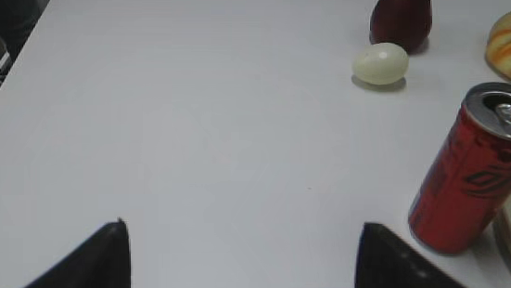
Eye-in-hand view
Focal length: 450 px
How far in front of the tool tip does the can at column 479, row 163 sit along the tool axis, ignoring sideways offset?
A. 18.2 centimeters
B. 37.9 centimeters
A
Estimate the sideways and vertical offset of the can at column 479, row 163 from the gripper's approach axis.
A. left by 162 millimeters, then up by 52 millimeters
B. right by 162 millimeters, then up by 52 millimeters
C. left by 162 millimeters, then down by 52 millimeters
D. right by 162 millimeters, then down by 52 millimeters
D
